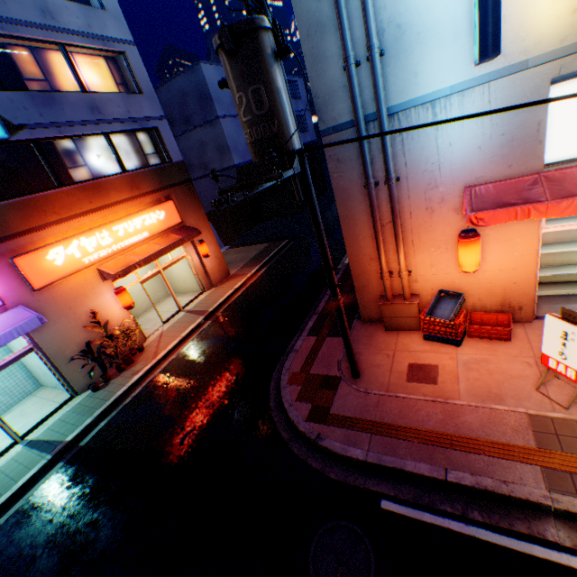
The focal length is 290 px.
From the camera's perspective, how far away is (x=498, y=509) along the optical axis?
4.53m

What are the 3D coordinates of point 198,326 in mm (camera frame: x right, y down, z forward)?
(-4091, 1747, 13156)

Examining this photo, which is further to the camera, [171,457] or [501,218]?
[171,457]

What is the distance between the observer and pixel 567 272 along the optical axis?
25.4 ft

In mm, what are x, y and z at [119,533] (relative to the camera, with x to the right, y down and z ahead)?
(-3486, 5048, 5949)

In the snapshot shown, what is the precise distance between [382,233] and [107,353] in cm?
1008

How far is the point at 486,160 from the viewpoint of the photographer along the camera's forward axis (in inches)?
242

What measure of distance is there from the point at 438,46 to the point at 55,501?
43.4 ft

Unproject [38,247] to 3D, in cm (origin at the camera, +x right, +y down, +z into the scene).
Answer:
(-848, -139, 978)

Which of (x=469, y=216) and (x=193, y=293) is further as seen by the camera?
(x=193, y=293)

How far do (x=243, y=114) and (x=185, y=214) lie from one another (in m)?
11.9

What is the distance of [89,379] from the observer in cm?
1094

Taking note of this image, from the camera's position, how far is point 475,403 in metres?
5.96

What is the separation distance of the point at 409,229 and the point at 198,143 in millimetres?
17855

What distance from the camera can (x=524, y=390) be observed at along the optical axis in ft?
19.4

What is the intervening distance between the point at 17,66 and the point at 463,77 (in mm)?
13806

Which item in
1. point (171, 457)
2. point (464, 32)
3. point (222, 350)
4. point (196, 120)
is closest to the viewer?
point (464, 32)

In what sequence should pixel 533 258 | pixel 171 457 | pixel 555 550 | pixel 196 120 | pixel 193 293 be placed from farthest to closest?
pixel 196 120 → pixel 193 293 → pixel 171 457 → pixel 533 258 → pixel 555 550

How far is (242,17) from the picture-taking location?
200ft

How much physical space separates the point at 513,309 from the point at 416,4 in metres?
7.09

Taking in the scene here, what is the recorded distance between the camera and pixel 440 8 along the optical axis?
532cm

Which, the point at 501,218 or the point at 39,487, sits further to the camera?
the point at 39,487

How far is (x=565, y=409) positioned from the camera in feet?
17.5
